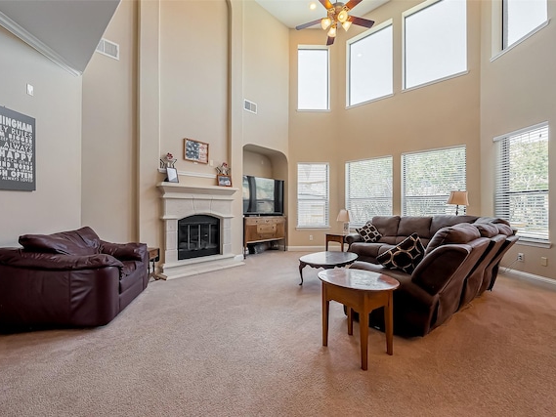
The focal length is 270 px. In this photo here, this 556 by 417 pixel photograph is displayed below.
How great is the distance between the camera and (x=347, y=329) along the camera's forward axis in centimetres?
252

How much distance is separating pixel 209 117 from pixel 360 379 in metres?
4.96

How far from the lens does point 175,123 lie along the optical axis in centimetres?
481

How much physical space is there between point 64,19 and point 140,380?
323cm

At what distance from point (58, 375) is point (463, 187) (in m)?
6.42

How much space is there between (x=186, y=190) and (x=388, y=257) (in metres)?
3.55

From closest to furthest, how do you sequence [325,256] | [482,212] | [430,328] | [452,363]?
[452,363] → [430,328] → [325,256] → [482,212]

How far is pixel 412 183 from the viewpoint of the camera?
609 cm

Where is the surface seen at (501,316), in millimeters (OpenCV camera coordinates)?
(2315, 1125, 2901)

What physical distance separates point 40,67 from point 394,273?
4.34 meters

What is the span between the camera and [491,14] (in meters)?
5.01

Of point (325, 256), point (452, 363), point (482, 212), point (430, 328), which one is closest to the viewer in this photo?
point (452, 363)

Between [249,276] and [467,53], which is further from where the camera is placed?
[467,53]

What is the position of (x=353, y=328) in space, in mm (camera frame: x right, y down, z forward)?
(684, 1100, 2520)

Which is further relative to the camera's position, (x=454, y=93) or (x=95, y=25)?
(x=454, y=93)

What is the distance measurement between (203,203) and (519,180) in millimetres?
5345

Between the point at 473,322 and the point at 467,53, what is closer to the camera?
the point at 473,322

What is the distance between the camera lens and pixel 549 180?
400 centimetres

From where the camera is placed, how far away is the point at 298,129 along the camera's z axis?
23.6ft

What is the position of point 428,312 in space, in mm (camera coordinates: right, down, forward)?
(1234, 860, 2284)

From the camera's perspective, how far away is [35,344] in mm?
2196

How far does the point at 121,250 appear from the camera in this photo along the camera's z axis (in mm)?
3412

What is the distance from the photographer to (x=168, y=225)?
4.61 metres
